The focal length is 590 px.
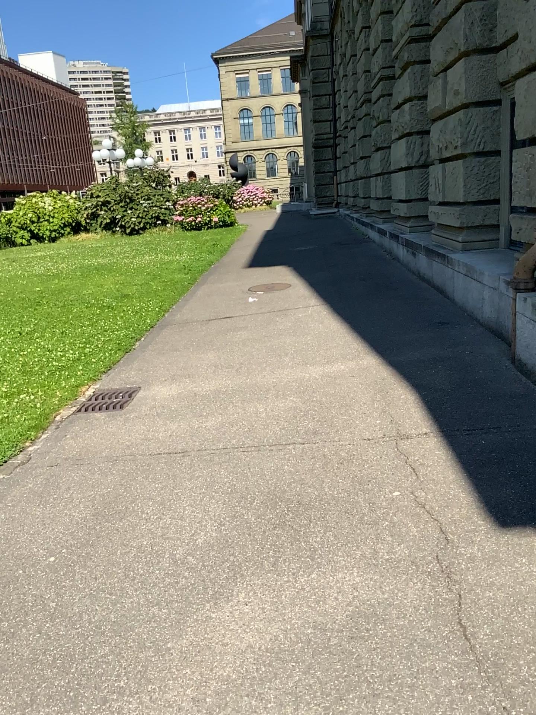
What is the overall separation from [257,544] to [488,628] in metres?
0.98

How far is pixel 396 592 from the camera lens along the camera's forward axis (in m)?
2.17

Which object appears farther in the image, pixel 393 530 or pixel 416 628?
pixel 393 530

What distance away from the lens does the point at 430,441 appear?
333 cm

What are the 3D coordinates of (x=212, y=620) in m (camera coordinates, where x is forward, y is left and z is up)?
(2.12, 0.19, -0.96)

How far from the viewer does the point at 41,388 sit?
192 inches

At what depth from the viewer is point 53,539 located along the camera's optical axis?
108 inches

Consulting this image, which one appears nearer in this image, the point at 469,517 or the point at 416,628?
the point at 416,628

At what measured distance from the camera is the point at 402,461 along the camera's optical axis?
124 inches

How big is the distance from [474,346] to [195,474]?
274 centimetres

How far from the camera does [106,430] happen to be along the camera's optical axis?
404 centimetres

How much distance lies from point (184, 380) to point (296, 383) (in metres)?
0.97

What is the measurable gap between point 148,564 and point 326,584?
76 cm

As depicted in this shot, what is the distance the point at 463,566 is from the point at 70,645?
4.78 feet

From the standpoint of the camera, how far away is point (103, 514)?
2.93 metres

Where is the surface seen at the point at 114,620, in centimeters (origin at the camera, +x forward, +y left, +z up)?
(217, 56, -99)

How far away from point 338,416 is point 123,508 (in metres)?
1.54

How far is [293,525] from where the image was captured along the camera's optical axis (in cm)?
267

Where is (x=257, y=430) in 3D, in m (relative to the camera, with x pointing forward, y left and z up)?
(3.80, 0.06, -0.52)

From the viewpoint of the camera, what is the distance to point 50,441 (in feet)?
12.9
